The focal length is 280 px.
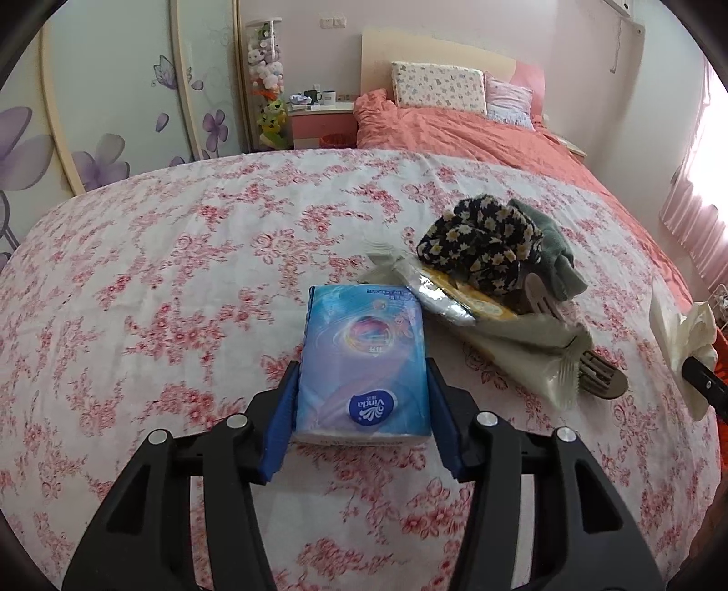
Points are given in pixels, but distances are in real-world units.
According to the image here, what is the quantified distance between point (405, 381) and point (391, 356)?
0.012 m

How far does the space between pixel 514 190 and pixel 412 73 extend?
178.2 cm

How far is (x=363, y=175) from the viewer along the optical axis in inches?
11.13

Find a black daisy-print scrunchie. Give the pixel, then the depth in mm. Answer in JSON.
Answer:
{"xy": [477, 241], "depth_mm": 159}

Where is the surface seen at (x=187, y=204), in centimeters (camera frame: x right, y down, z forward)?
(-18.8, -10.0, 24.8)

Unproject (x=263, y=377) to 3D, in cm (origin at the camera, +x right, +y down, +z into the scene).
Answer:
(-5.2, 4.2, 13.7)

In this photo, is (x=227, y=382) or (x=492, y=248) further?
(x=492, y=248)

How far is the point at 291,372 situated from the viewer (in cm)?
10.8

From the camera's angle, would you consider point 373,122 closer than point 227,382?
No

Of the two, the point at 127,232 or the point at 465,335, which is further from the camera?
the point at 127,232

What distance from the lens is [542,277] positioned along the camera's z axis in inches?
6.54

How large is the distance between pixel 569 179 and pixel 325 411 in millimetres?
1574

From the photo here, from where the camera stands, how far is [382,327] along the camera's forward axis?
12.2 cm

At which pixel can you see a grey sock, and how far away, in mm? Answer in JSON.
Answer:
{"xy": [546, 254], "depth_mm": 169}

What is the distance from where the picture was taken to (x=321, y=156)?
319mm

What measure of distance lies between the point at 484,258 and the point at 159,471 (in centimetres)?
18.4

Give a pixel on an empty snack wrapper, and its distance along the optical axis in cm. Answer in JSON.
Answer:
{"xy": [496, 337], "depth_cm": 13.1}

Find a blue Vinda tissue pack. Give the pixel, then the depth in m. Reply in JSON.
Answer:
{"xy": [363, 359], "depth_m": 0.111}

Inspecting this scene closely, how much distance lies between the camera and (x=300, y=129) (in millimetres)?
1614

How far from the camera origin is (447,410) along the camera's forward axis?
0.082m

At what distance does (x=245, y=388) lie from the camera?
0.434 feet
